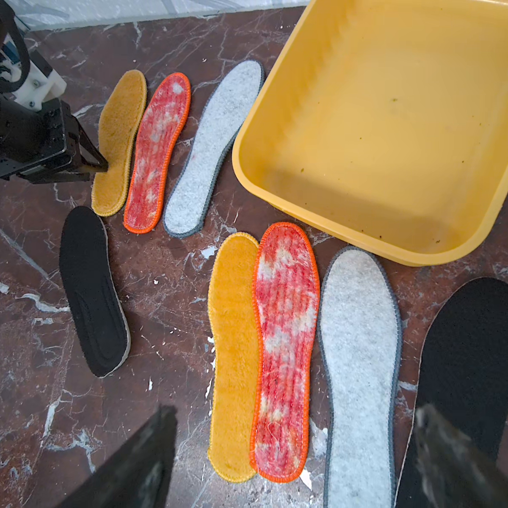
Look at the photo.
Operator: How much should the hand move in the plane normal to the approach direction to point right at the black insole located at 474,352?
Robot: 16.2 cm to the right, 10.0 cm down
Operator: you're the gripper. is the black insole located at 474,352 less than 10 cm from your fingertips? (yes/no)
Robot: No
